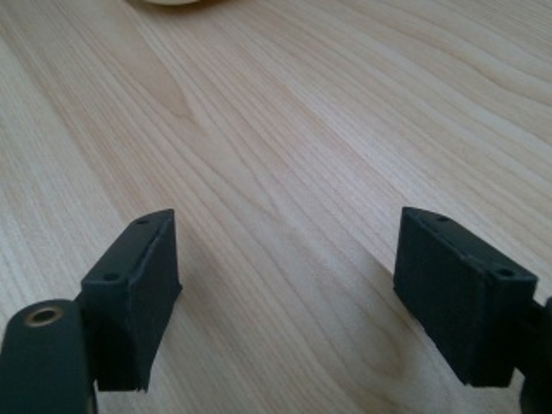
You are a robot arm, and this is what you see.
Operator: how far away is the spot at 392,180 from the camera in this shot
Give it in mm.
Robot: 129 mm
Operator: Report the depth value at the spot at 487,135. Give it in mm.
Robot: 141 mm
Operator: Tell me the distance from the viewpoint to the spot at 240,368. Give it in mm.
Robot: 97 mm
Operator: How far are the spot at 392,180 and the spot at 459,269 from each other in mm?
Robot: 61 mm
Operator: What is the range offset of the spot at 57,100 behind the spot at 257,361 in mm?
Robot: 45 mm
Operator: In this picture, how far from the camera is the spot at 228,345 in mm?
Robot: 99 mm
